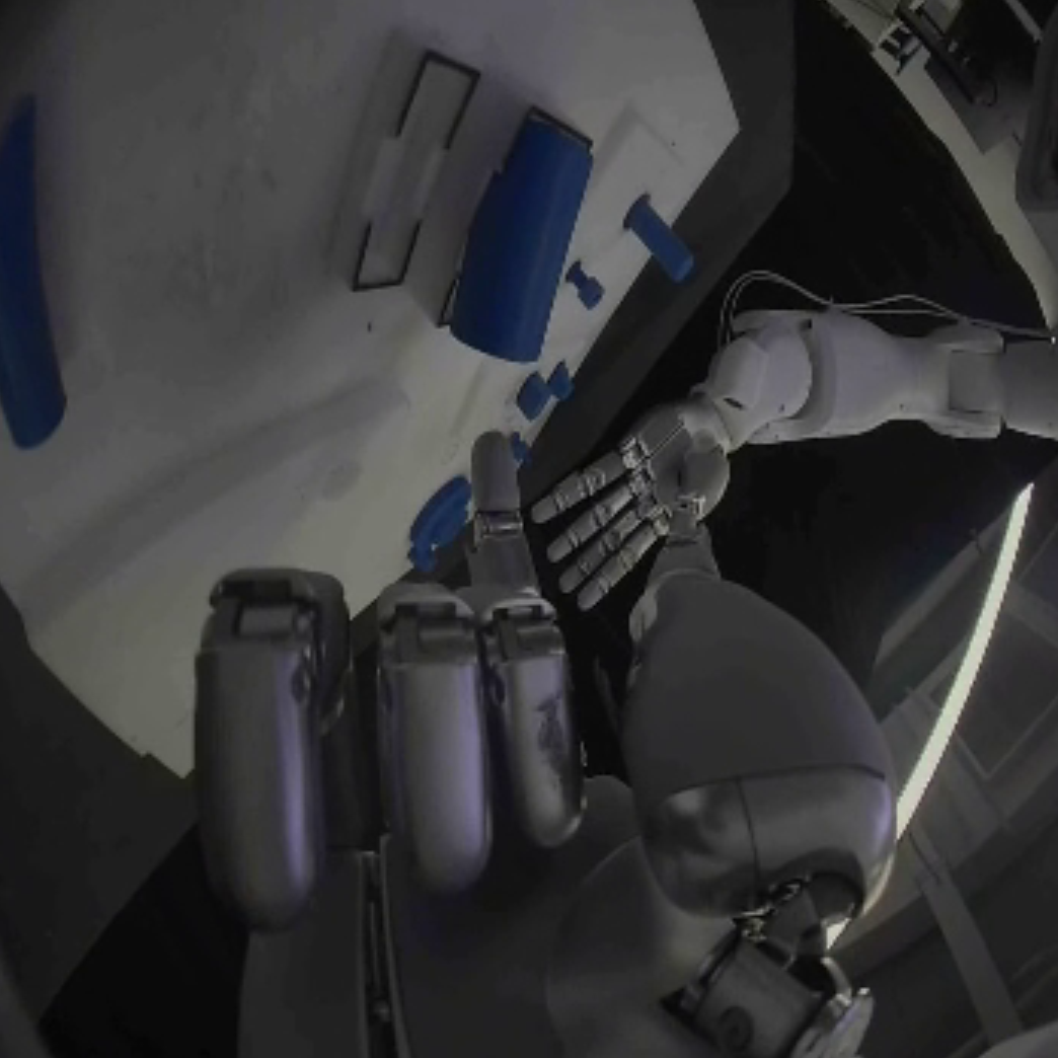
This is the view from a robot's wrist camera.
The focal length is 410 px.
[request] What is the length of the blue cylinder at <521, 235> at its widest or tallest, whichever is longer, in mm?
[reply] About 63 millimeters.
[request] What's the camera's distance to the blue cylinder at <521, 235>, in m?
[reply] Somewhere near 0.111 meters.
